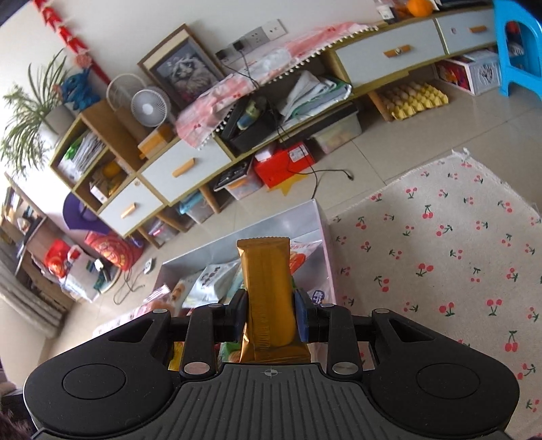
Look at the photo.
Relative to the camera, the box @ (287, 162) sits at a depth of 96.8 cm.
The estimated length of the box @ (287, 162) is 21.8 cm.
